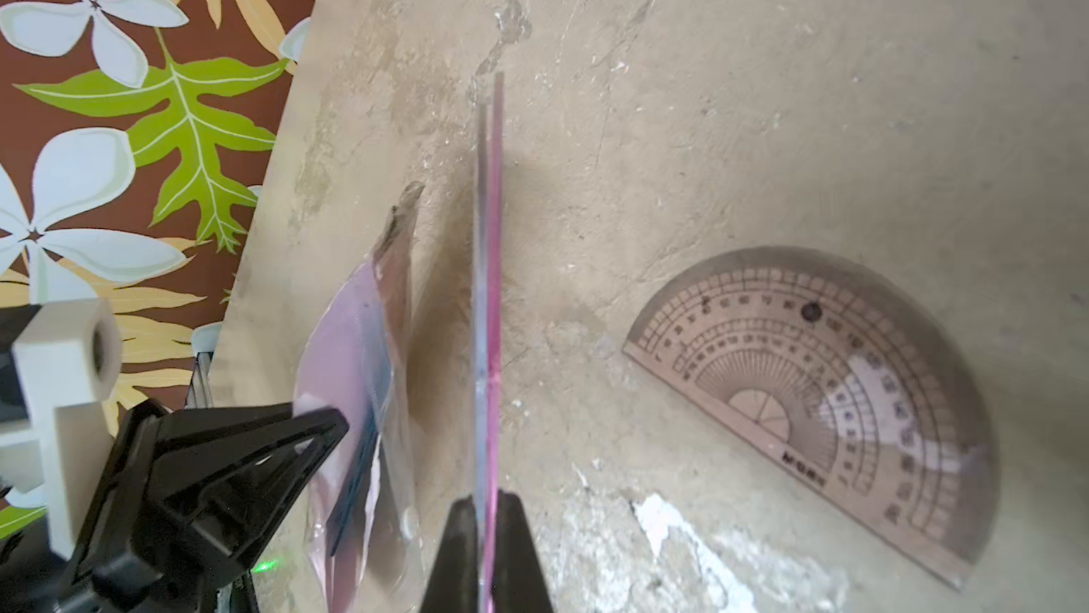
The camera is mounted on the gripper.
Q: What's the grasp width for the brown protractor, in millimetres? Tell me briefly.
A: I'd put it at 54 mm.
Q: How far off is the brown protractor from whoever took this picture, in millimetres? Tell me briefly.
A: 133 mm.
